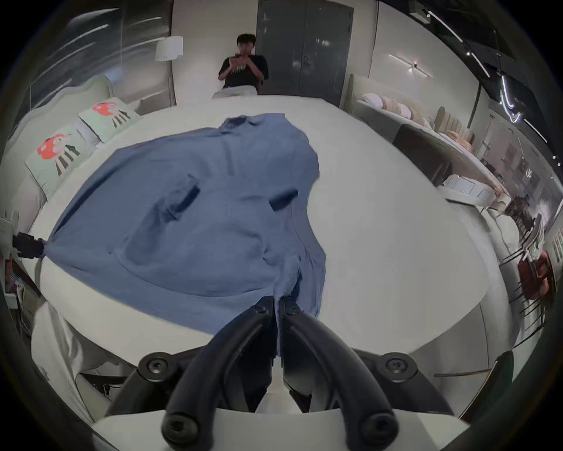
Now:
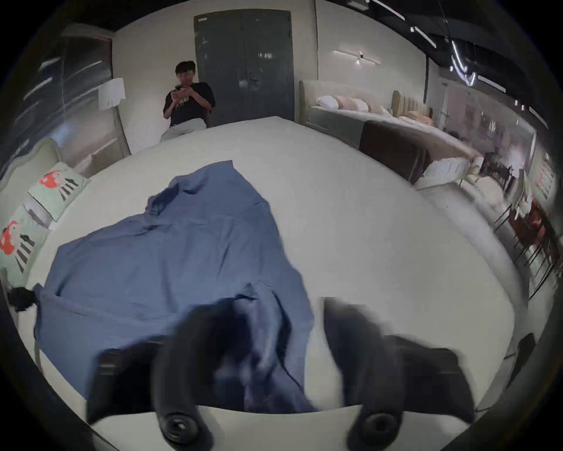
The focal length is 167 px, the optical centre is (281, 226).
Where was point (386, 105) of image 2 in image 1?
[430, 119]
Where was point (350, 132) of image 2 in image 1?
[387, 130]
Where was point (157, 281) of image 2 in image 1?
[229, 151]
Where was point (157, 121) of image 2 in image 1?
[209, 82]
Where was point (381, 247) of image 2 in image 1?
[371, 171]
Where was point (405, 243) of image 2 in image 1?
[391, 177]
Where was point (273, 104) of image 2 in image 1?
[321, 90]
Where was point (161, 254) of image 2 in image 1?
[232, 143]
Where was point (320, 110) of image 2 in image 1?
[364, 105]
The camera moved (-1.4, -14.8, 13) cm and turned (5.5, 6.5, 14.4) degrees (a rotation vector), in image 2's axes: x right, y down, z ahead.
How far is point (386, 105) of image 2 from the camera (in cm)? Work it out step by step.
Same point in image 1: (430, 119)
Lens distortion: too large to triangulate
Depth by eye ≈ 255.7 cm
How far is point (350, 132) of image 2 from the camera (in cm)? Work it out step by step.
Same point in image 1: (387, 130)
Lens distortion: too large to triangulate
Depth by eye ≈ 151.9 cm
